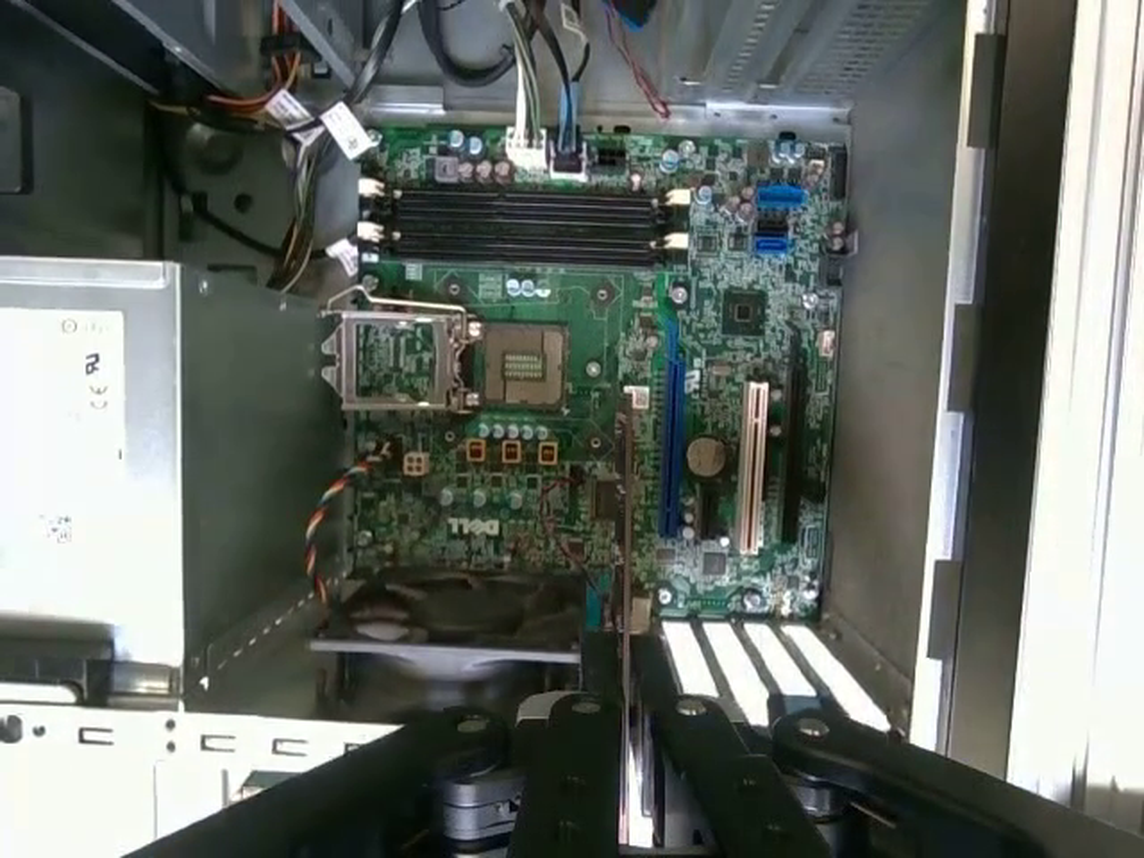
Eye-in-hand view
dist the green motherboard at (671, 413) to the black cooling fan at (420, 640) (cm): 17.5
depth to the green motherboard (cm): 35.2
